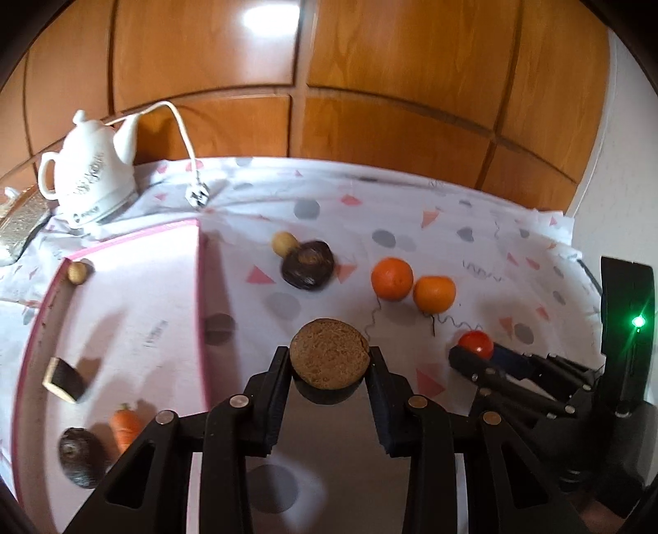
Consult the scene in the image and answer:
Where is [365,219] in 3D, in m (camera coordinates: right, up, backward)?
(0.050, 0.084, -0.308)

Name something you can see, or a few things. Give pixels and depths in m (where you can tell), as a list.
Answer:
- cut chunk (62, 378)
- white kettle (92, 181)
- carrot (125, 425)
- small nut (77, 272)
- pink-rimmed tray (201, 296)
- dark wrinkled fruit (307, 264): 0.216 m

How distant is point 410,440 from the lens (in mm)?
64

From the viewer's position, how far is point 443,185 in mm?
421

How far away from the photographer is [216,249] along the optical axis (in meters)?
0.240

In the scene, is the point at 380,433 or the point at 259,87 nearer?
the point at 380,433

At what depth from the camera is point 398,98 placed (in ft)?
1.083

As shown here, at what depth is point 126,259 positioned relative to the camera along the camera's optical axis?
0.213 metres

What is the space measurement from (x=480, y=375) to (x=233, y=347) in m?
0.170

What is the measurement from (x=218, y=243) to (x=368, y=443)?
0.754 ft

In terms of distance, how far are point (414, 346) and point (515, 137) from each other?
51.2cm

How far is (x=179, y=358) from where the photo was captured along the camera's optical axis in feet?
0.503

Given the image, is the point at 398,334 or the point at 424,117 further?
the point at 424,117

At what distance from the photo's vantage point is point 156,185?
0.353m

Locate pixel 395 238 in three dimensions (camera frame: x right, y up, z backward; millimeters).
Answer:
(85, 59, -302)

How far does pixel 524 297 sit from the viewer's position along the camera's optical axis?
260 mm

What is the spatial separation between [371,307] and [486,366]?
112mm

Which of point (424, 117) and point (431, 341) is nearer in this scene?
point (431, 341)
